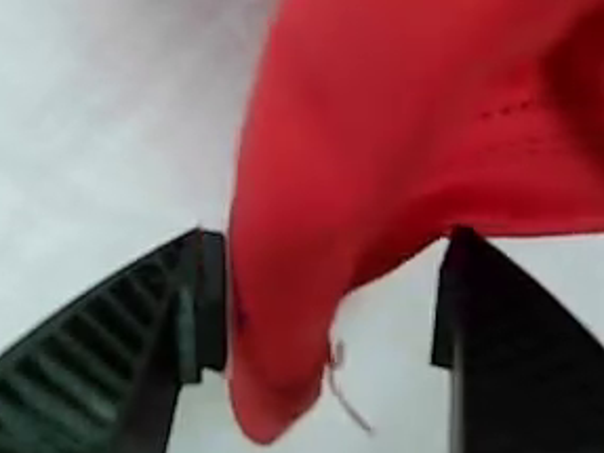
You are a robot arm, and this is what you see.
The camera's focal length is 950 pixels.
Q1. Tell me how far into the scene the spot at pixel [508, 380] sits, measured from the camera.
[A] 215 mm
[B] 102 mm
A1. B

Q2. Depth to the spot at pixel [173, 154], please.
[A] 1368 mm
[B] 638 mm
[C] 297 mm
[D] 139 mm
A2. D

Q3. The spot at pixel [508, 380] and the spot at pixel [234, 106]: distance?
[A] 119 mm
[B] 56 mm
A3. B

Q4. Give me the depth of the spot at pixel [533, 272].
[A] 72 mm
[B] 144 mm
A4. B

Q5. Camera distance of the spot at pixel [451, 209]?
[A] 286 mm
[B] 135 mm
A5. B

